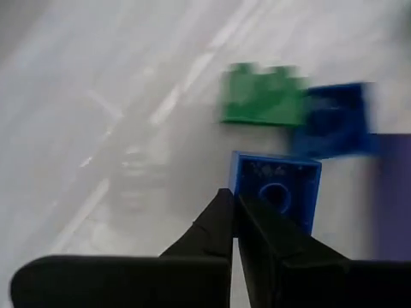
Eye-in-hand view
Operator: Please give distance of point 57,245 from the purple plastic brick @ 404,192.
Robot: About 0.175 m
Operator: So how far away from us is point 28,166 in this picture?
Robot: About 0.142 m
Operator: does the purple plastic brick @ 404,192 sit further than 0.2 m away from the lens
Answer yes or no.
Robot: No
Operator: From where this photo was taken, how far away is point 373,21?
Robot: About 0.140 m
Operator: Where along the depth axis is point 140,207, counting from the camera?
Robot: About 0.146 m
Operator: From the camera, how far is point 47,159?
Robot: About 0.142 m
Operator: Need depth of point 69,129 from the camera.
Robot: About 0.141 m
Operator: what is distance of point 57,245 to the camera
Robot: About 0.146 m
